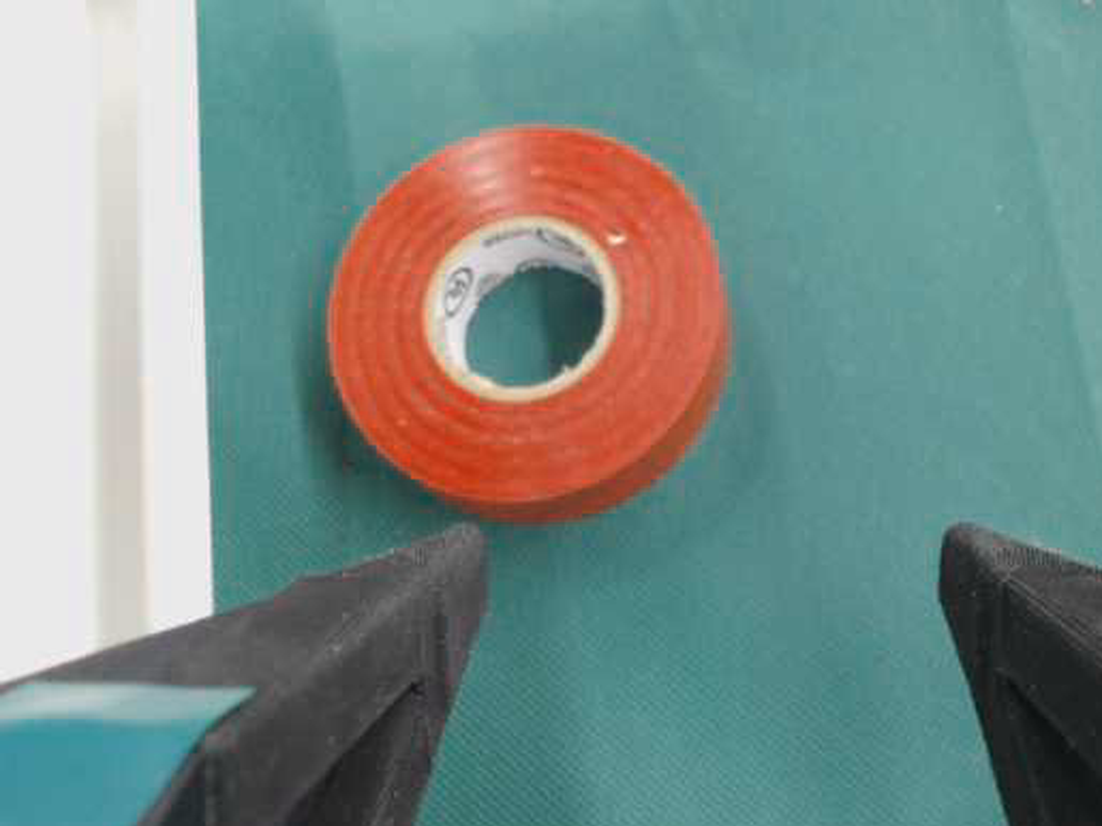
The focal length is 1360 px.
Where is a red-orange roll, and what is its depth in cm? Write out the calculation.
Pixel: (506, 202)
Edge pixels: (393, 464), (675, 182)
Size in the image = √((675 − 393)² + (464 − 182)²) = 399 px
Real size ≈ 7.3 cm
Depth = focal length × real size / size in the image = 1360 × 7.3 / 399 = 24.9 cm
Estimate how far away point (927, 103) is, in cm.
27.3
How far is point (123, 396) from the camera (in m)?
0.275
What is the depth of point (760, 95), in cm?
27.8
